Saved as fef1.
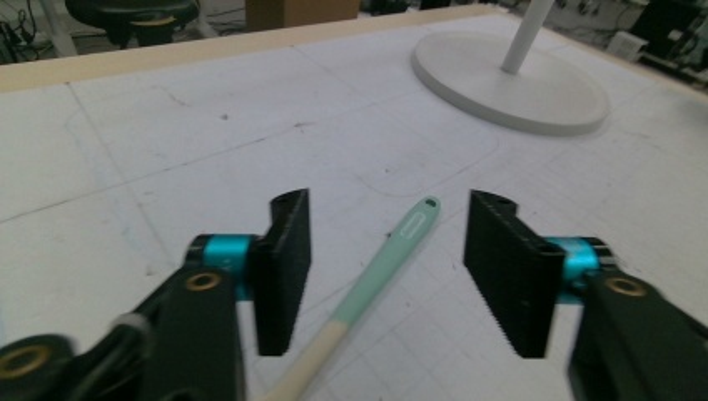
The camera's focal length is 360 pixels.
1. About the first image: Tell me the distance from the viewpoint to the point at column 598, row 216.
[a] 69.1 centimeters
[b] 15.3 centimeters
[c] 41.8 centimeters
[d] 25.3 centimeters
d
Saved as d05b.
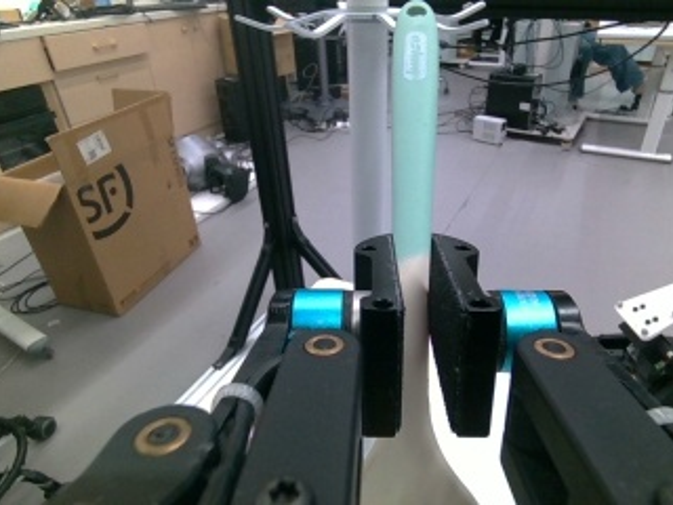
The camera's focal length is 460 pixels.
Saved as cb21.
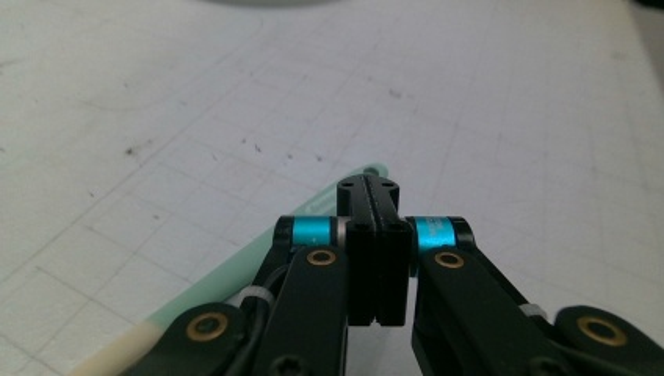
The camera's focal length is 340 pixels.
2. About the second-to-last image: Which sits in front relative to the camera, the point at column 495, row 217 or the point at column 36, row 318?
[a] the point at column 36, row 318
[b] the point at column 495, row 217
a
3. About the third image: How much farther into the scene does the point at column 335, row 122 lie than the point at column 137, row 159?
2.9 centimeters.
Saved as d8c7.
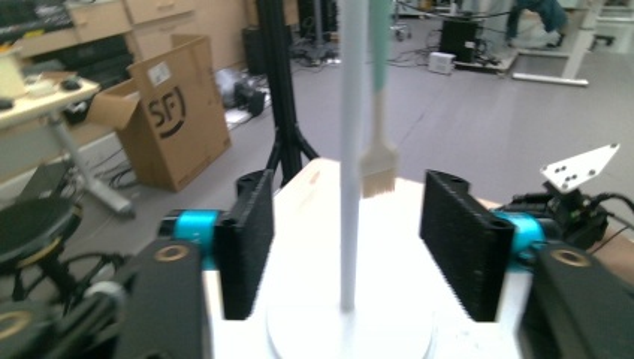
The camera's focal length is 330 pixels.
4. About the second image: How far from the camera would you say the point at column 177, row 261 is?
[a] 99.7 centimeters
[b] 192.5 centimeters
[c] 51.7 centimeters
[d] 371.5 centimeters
b
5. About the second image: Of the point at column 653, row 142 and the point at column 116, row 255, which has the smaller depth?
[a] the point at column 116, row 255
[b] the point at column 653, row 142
a
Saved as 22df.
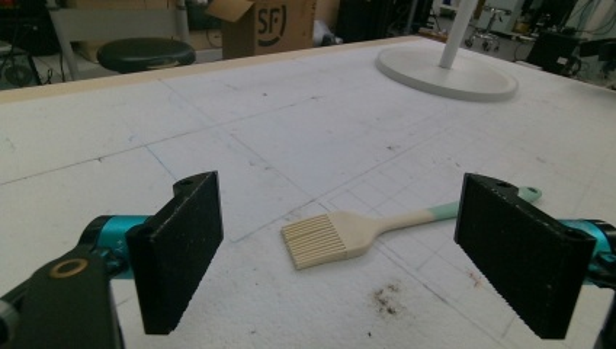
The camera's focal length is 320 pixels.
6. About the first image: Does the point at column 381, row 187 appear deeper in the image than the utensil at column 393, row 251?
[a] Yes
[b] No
a
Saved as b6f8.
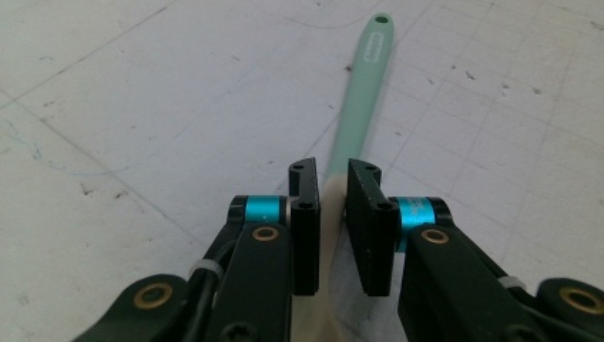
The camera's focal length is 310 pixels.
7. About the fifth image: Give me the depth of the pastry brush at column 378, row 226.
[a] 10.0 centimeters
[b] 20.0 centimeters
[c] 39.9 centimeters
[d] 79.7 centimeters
b
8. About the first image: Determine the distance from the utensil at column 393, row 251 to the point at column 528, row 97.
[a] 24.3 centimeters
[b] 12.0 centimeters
a
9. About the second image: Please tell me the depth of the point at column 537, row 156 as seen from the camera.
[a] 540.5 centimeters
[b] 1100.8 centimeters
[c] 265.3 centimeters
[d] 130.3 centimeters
c
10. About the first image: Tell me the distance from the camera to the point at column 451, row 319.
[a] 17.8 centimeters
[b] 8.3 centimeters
a
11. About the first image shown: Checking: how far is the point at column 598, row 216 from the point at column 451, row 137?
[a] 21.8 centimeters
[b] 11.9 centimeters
b
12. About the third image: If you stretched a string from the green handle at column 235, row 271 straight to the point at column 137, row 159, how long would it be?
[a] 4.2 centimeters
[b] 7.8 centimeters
b
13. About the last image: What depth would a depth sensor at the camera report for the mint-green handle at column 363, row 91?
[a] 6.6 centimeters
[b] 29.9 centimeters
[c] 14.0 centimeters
c
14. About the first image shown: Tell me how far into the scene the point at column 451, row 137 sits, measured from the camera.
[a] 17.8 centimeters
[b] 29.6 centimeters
b
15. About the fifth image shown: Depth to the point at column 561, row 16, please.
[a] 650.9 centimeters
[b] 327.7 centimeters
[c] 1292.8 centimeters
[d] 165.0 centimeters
b
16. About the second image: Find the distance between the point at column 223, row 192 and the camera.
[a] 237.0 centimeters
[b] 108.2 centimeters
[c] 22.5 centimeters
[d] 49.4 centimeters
a
